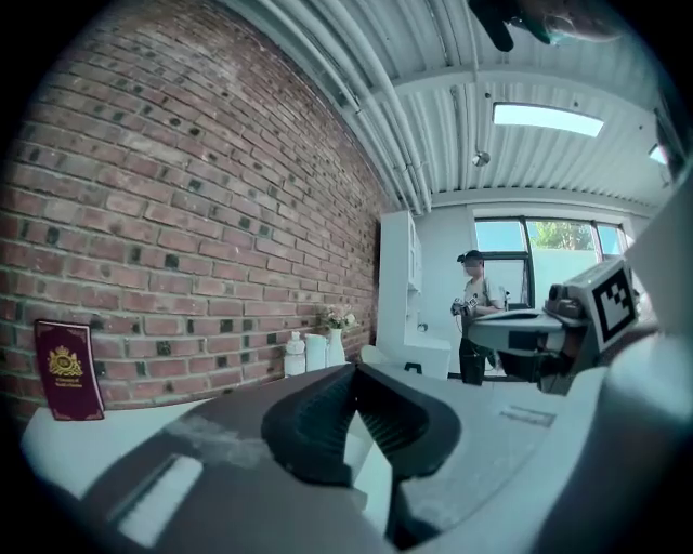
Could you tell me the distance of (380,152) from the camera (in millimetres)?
1305

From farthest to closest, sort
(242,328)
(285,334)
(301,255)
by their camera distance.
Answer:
1. (301,255)
2. (285,334)
3. (242,328)

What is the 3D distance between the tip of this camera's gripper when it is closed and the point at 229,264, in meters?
0.528

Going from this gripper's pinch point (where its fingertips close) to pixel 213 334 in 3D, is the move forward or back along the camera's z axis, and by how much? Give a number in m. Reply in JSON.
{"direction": "forward", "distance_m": 0.283}

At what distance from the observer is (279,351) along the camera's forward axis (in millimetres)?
601

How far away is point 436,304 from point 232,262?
231.5 cm

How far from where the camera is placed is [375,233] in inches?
57.33

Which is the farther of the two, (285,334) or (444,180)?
(444,180)

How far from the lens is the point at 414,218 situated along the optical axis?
2.438 m

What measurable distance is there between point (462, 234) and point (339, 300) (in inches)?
87.20

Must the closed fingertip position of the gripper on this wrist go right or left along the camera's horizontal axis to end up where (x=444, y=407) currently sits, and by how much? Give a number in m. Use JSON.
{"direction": "right", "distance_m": 0.028}

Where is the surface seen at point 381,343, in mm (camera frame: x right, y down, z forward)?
(244, 505, 1254)

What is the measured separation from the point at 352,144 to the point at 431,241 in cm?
175.3

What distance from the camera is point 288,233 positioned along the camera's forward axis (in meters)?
0.647

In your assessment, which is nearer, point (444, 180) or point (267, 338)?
point (267, 338)

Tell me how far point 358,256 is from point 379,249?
0.434m

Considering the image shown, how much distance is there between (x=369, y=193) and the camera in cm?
137.3

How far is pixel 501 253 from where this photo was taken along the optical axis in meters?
1.985

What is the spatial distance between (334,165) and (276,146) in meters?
0.446

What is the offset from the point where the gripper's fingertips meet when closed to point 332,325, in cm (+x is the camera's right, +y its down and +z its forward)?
(-9.4, 15.4, 63.6)

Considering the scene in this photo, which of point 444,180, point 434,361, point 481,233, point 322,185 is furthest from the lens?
point 481,233

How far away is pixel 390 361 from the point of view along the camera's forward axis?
1093 mm

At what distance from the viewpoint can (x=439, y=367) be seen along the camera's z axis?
100.4 cm

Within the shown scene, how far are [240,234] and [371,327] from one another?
1196 millimetres

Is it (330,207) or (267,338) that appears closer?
(267,338)

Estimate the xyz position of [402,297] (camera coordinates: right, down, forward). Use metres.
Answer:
(0.395, 0.124, 1.229)

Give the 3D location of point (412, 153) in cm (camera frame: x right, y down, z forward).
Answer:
(57.4, -121.6, 125.7)
